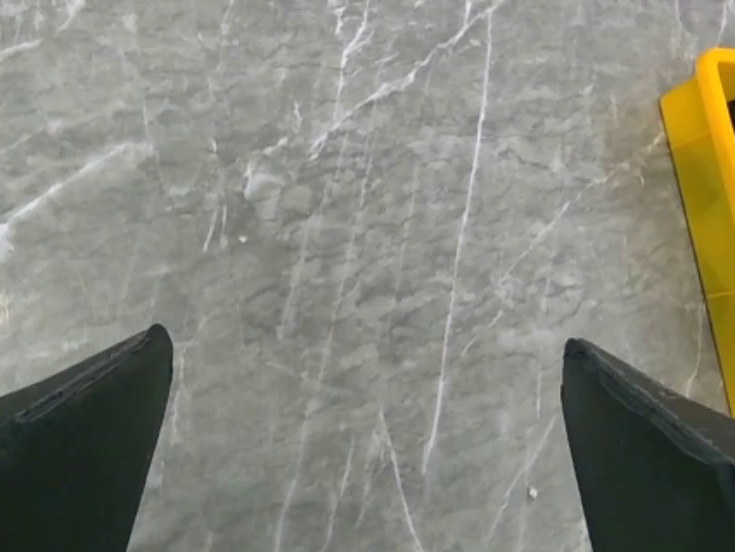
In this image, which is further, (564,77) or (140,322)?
(564,77)

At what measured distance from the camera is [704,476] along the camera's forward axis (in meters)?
0.080

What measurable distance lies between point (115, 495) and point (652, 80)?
1.846ft

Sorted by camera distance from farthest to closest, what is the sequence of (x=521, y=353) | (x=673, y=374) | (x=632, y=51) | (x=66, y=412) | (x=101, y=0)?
(x=632, y=51) → (x=673, y=374) → (x=521, y=353) → (x=101, y=0) → (x=66, y=412)

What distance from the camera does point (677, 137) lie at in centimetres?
54.5

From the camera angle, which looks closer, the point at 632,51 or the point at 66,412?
the point at 66,412

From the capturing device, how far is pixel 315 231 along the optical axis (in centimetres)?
40.5

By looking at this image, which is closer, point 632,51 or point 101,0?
point 101,0

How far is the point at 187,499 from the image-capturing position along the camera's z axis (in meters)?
0.348

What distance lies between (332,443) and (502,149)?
0.236 m

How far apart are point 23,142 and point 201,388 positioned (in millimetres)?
154

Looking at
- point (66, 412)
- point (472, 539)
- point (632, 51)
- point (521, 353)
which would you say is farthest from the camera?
point (632, 51)

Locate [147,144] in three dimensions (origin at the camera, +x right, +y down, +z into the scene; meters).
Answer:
(-0.120, -0.072, 0.373)

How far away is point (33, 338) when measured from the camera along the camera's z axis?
0.332 m

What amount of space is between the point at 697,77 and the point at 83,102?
1.424 feet

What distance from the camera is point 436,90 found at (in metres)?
0.462

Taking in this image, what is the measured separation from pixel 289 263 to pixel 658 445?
0.314m

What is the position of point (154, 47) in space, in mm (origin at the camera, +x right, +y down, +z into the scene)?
(-120, -129, 384)

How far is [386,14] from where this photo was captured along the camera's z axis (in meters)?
0.456

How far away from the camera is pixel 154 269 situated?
0.362 metres

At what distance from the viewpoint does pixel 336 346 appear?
397 millimetres

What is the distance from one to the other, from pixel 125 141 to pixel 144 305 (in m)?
0.090

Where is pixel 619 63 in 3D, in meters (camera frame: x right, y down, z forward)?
(0.208, -0.175, 0.547)
